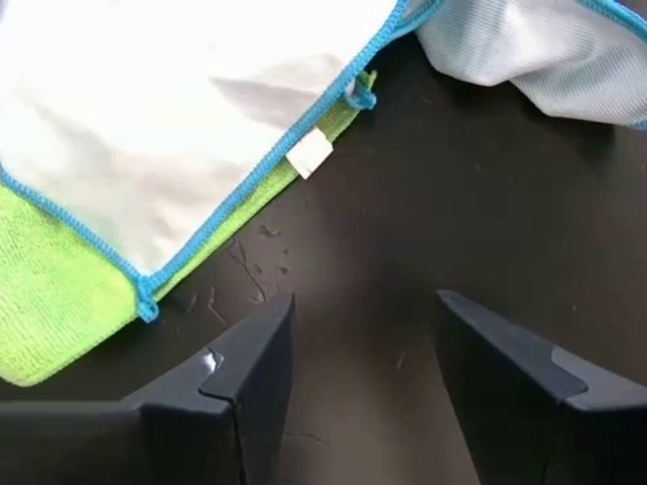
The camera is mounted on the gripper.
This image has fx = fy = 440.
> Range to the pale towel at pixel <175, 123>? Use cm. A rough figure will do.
Maybe 20cm.
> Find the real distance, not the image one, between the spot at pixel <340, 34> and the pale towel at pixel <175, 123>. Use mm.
It's about 85mm.
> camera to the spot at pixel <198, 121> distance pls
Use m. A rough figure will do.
Roughly 0.21m from the viewpoint.
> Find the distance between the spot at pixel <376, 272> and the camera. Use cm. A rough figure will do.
Roughly 22cm from the viewpoint.
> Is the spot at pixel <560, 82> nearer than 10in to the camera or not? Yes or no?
Yes
